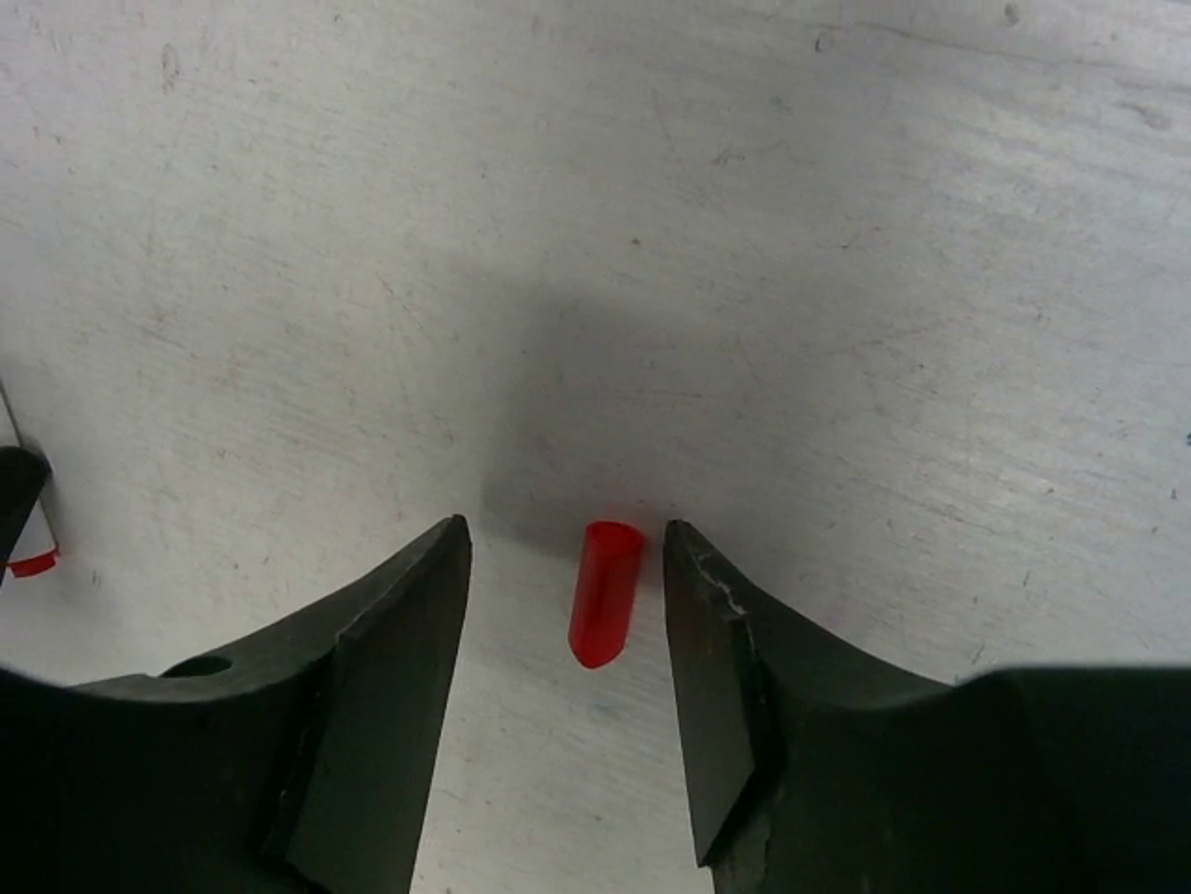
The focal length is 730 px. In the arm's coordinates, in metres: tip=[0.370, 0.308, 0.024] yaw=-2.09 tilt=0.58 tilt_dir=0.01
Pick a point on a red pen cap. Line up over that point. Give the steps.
Red pen cap: at (615, 548)
Spot straight below the gripper: (576, 524)
Gap right in the picture ~ 0.011 m
Gap up in the picture ~ -0.001 m
Picture right, in the arm's axes = (cos(yaw), sin(yaw)) = (cos(-2.09), sin(-2.09)) = (-0.496, -0.868)
Picture up, in the arm's axes = (-sin(yaw), cos(yaw)) = (0.868, -0.496)
Move = gap right * picture right + gap up * picture up = 0.011 * (-0.496, -0.868) + (-0.001) * (0.868, -0.496) = (-0.006, -0.009) m
Target = tip + move = (0.370, 0.308) + (-0.006, -0.009) = (0.364, 0.299) m
Distance to move = sqrt((-0.006)**2 + (-0.009)**2) = 0.011 m
Lined up before the move (within 0.02 m)? 0.011 < 0.02, so yes
